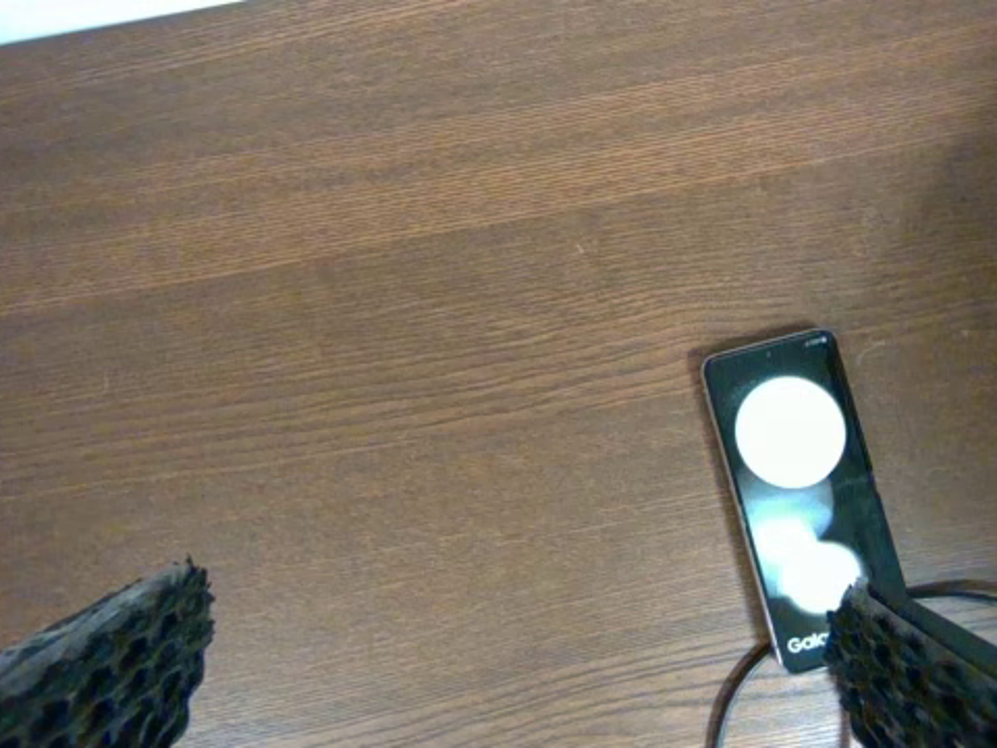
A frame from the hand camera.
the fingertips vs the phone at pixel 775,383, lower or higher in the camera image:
Lower.
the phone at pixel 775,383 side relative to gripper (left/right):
Right.
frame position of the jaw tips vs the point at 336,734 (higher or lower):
Higher.
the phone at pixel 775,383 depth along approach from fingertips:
9.4 inches.
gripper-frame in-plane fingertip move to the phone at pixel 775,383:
4.9 inches to the right, then 3.3 inches down.
